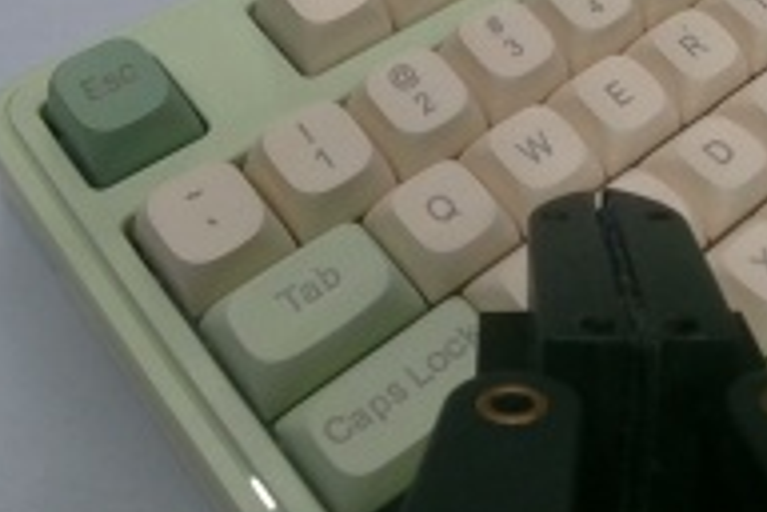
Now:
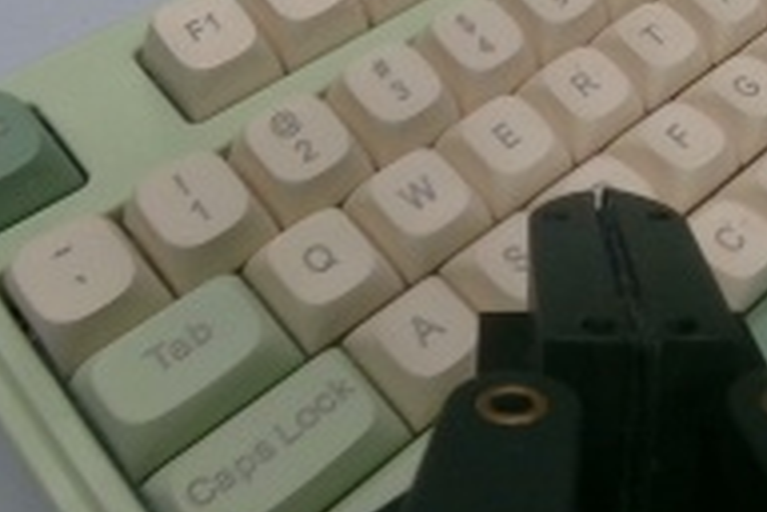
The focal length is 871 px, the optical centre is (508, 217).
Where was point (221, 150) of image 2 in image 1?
[341, 100]
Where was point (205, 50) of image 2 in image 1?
[322, 3]
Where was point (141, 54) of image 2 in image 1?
[255, 9]
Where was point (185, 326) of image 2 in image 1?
[314, 270]
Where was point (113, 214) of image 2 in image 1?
[237, 161]
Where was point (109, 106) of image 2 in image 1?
[226, 58]
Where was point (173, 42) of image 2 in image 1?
out of view
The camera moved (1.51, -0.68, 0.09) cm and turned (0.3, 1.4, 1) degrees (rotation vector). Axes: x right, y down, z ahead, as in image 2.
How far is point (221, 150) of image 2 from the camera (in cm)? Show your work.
In image 1: (341, 100)
Lens distortion: small
Without the rotation = (341, 100) rotated by (-0.3, -1.4, -1) degrees = (317, 107)
Parallax in x = 317 − 221 = 96 px
Pixels from centre = 317 − 508 = -191 px
Depth = (focal length × move right − pixels from centre × move ahead) ÷ parallax = (871 × 1.51 − (-191) × 0.09) ÷ 96 = (1315.21 − (-17.19)) ÷ 96 = 1332.4 ÷ 96 = 13.9 cm
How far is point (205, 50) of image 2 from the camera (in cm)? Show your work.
In image 1: (322, 3)
Lens distortion: small
Without the rotation = (322, 3) rotated by (-0.3, -1.4, -1) degrees = (296, 10)
Parallax in x = 296 − 205 = 91 px
Pixels from centre = 296 − 508 = -212 px
Depth = (focal length × move right − pixels from centre × move ahead) ÷ parallax = (871 × 1.51 − (-212) × 0.09) ÷ 91 = (1315.21 − (-19.08)) ÷ 91 = 1334.29 ÷ 91 = 14.7 cm
